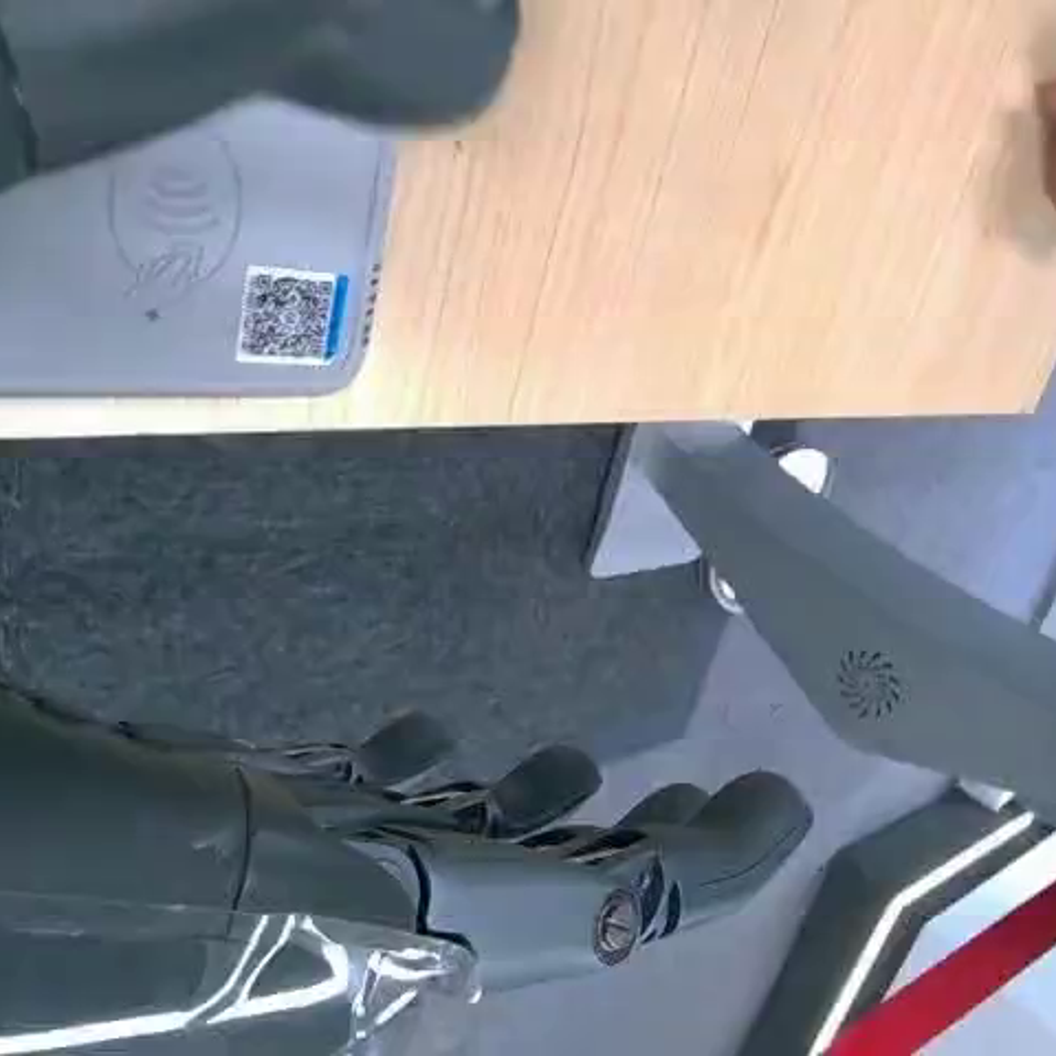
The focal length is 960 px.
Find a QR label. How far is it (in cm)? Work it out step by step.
Position in the image: (291, 298)
Endpoints: (242, 312), (340, 323)
Apparent size = √((340 − 242)² + (323 − 312)²) = 99 px
Physical size ≈ 2.3 cm
Depth = focal length × physical size / apparent size = 960 × 2.3 / 99 = 22.3 cm
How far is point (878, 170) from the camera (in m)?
0.372
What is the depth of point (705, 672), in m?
2.021
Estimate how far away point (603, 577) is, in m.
1.647
